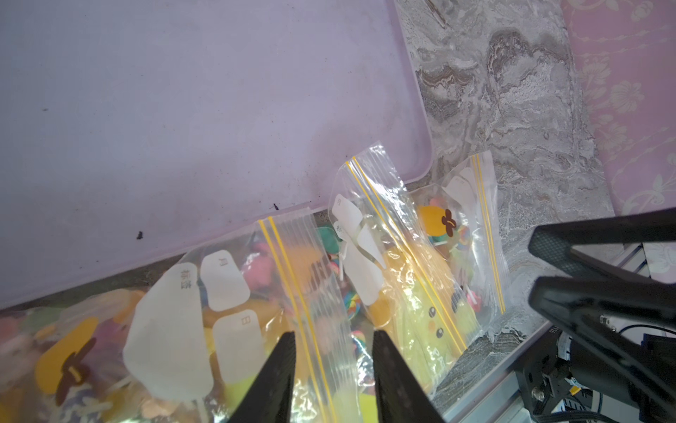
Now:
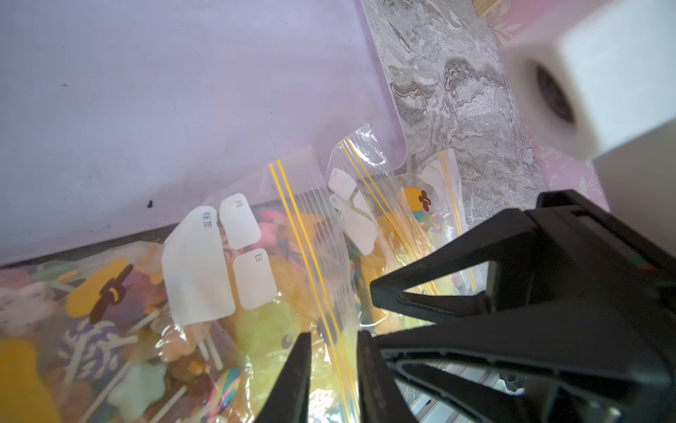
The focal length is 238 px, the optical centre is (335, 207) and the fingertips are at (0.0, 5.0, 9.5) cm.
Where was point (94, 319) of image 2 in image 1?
[60, 399]
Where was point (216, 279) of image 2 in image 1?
[188, 353]
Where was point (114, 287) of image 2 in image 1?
[74, 366]
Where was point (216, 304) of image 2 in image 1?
[191, 383]
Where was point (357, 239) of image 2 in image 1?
[358, 286]
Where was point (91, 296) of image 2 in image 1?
[55, 372]
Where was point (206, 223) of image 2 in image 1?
[185, 284]
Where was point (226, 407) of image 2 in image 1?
out of view
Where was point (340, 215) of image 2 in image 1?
[344, 246]
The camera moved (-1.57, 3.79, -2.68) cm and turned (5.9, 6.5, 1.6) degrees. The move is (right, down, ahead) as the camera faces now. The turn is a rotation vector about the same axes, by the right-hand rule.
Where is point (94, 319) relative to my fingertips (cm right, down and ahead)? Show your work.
In image 1: (60, 399)
Lens distortion: small
With the camera's turn undone = (60, 399) rotated by (-5.9, -6.5, -1.6) degrees = (-44, 493)
Shift in y = 493 - 319 = 174 px
Pixels from centre = 493 - 207 = 286 px
Depth = (focal length * move down - pixels from centre * move ahead) / shift = (238 * 3.79 - 286 * (-2.68)) / 174 = (902.02 - (-766.48)) / 174 = 1668.5 / 174 = 9.6 cm
Right of the camera: about -9.8 cm
Down from the camera: about 4.2 cm
From the fingertips = (right, down, depth) - fingertips = (-9.8, 4.2, 9.6) - (0.0, 5.0, 9.5) = (-9.8, -0.8, 0.1) cm
Is that point where the fingertips would close? no
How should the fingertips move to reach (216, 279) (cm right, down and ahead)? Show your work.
In image 1: (188, 353)
Lens distortion: small
With the camera's turn undone = (188, 353) rotated by (-5.9, -6.5, -1.6) degrees = (139, 409)
Shift in y = 409 - 279 = 130 px
Pixels from centre = 409 - 207 = 202 px
Depth = (focal length * move down - pixels from centre * move ahead) / shift = (238 * 3.79 - 202 * (-2.68)) / 130 = (902.02 - (-541.36)) / 130 = 1443.38 / 130 = 11.1 cm
Right of the camera: about -5.6 cm
Down from the camera: about 3.1 cm
From the fingertips = (right, down, depth) - fingertips = (-5.6, 3.1, 11.1) - (0.0, 5.0, 9.5) = (-5.6, -1.9, 1.6) cm
Is that point where the fingertips would close? no
